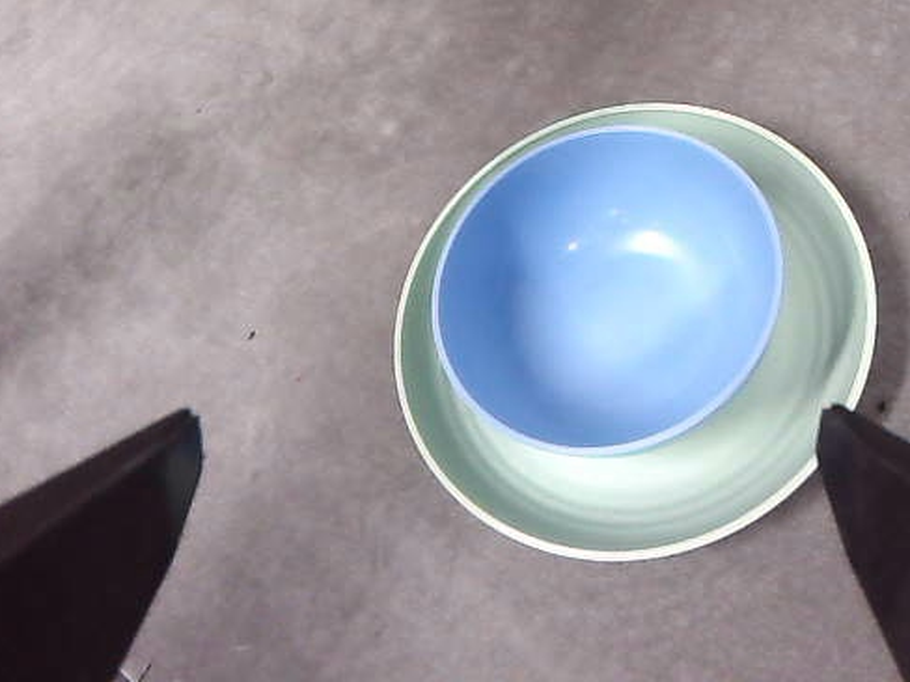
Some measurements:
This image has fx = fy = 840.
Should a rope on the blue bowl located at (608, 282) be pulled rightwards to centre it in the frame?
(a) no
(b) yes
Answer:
(a) no
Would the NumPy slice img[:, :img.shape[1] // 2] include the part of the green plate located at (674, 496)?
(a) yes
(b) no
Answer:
(b) no
